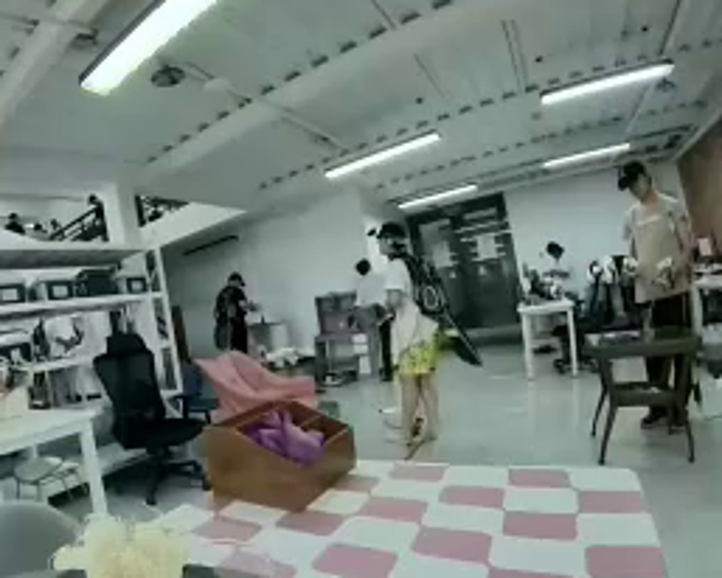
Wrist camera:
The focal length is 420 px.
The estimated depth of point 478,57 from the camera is 3.8 m.
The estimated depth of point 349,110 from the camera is 4.3 m.
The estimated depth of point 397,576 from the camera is 0.4 m.
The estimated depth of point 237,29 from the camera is 2.6 m.
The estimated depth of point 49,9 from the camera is 1.7 m.
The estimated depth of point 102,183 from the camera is 3.5 m.
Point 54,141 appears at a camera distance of 2.9 m.
